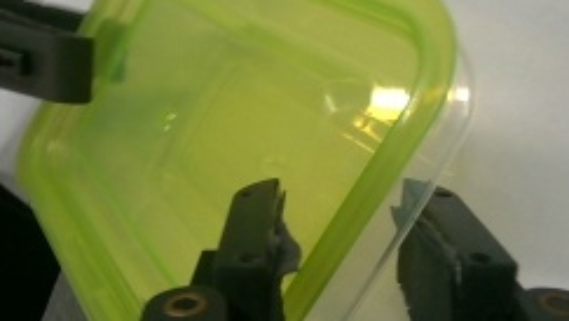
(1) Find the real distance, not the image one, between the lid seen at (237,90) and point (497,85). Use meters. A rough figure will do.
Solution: Approximately 0.08m.
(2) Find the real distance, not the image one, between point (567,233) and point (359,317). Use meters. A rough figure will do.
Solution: Approximately 0.06m.
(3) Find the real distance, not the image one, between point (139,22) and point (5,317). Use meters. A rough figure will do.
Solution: Approximately 1.12m.
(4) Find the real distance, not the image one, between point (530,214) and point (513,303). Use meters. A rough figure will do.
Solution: Approximately 0.06m.
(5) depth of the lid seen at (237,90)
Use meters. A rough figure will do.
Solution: Approximately 0.17m.
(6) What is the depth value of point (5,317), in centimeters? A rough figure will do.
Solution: Approximately 109cm.
